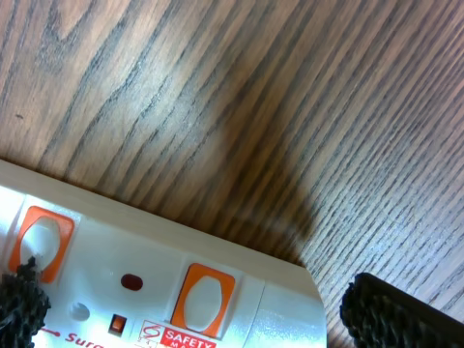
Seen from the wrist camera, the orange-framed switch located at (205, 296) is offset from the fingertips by 0.2 cm right.
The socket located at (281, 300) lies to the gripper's right.
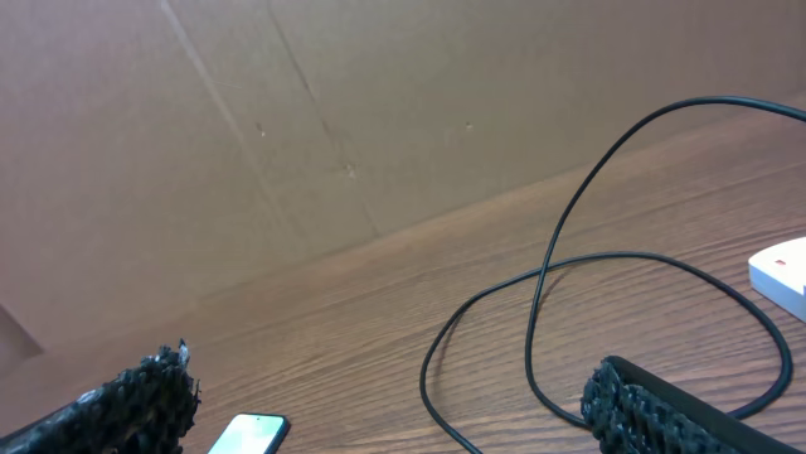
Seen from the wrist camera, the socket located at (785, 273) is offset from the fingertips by 25.3 cm right.
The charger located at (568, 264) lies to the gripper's right.
